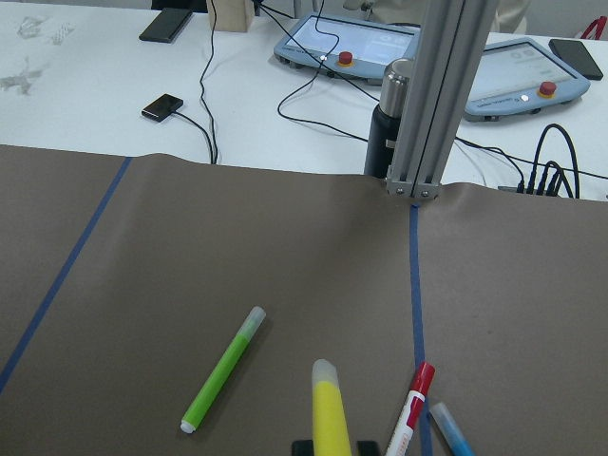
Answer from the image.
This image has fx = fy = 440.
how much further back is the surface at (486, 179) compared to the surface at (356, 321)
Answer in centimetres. 29.5 cm
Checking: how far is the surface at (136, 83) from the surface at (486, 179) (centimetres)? 73.4 cm
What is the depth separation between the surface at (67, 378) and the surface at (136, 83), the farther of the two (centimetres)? 52.0 cm
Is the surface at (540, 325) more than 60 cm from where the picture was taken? no
